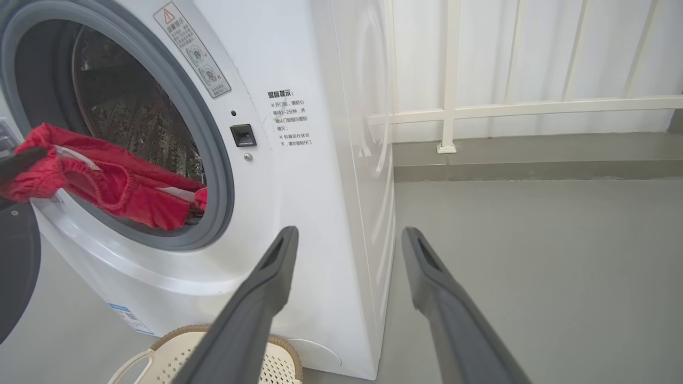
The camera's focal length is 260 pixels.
Prompt: Report the point-to-point distance between the white railing at pixel <451, 106> and the point at <576, 25>. Report lengths in mm. A rough figure will do.
Response: Straight-line distance, the white railing at pixel <451, 106> to the point at <576, 25>: 500 millimeters.

Prompt: Find the real distance, not the image one, between the point at <573, 72> and the point at <422, 122>. Report lengths in mm. A rough figure will do.
Response: Taking depth into account, the point at <573, 72> and the point at <422, 122> are 561 millimeters apart.

Prompt: The point at <573, 72> farther than the point at <68, 321> by in mm? A rough figure will do.
Response: With the point at <68, 321> set to zero depth, the point at <573, 72> sits at 148 millimeters.

